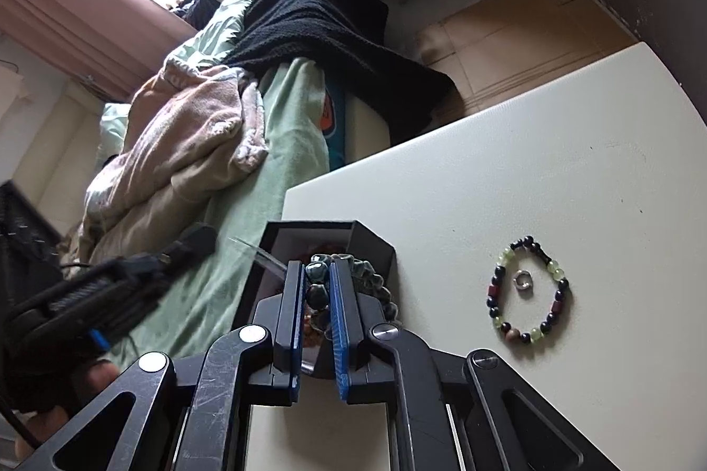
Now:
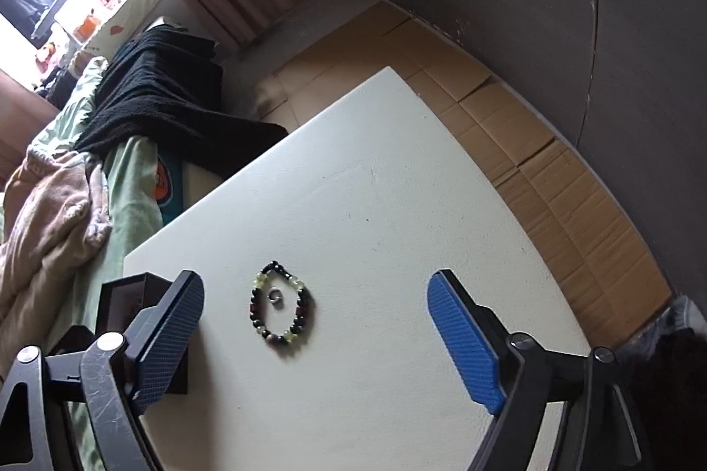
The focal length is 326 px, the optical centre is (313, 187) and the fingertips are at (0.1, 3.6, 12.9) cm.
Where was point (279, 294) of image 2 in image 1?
[529, 279]
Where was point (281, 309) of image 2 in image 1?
[529, 299]
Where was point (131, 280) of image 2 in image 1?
[320, 225]
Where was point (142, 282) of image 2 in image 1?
[344, 232]
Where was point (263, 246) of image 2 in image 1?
[507, 215]
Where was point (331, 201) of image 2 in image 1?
[598, 178]
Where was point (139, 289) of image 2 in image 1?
[330, 237]
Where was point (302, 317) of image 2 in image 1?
[557, 314]
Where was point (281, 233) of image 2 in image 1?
[532, 205]
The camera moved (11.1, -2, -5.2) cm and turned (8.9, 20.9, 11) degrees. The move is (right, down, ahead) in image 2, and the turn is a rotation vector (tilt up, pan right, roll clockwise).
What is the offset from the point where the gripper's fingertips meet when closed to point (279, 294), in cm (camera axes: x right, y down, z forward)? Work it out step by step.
Same point in image 1: (529, 279)
Lens distortion: too large to triangulate
Depth by eye: about 25.3 cm
Right of the camera: about -2.8 cm
Down from the camera: about 8.6 cm
Offset = (right, down, depth) - fingertips = (-2.8, 8.6, 25.3) - (0.1, 3.6, 12.9) = (-2.9, 5.0, 12.4) cm
Between the fingers? no
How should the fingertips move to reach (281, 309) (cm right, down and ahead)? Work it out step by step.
Same point in image 1: (529, 299)
Lens distortion: too large to triangulate
Depth by eye: about 24.7 cm
Right of the camera: about -2.6 cm
Down from the camera: about 9.8 cm
Offset = (right, down, depth) - fingertips = (-2.6, 9.8, 24.7) - (0.1, 3.6, 12.9) = (-2.7, 6.2, 11.8) cm
Between the fingers? no
